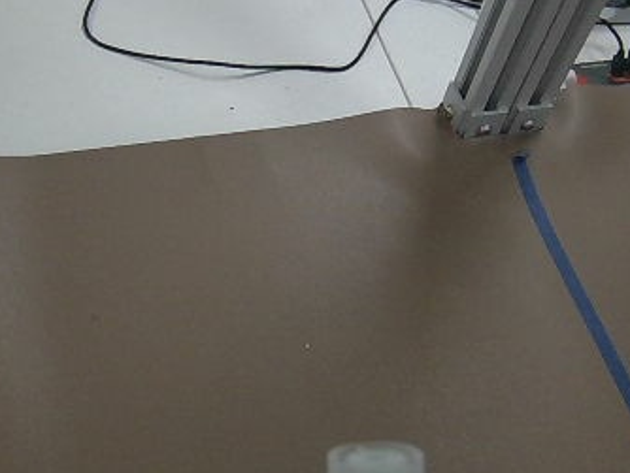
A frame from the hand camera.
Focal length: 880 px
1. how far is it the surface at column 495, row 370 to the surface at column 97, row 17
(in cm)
about 46.7 centimetres
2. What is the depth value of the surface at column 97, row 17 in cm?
about 74.6 centimetres
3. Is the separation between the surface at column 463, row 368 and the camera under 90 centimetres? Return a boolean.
true
